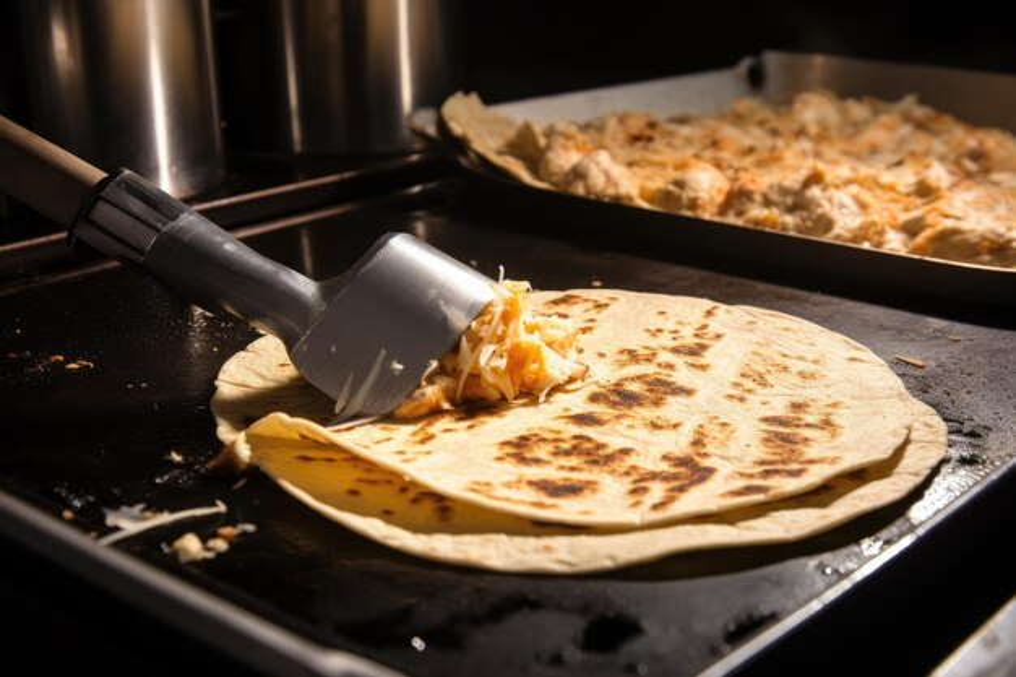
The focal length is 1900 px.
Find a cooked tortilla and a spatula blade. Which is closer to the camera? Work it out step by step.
Cooked tortilla: pixel (559, 543), depth ~ 58.4 cm
Spatula blade: pixel (388, 323), depth ~ 66.3 cm
Comparison: 58.4 < 66.3
Answer: cooked tortilla
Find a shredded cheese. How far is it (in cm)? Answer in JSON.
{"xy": [500, 357], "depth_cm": 67.2}
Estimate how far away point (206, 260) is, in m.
0.67
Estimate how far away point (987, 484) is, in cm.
61.9
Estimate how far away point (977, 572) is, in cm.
63.3
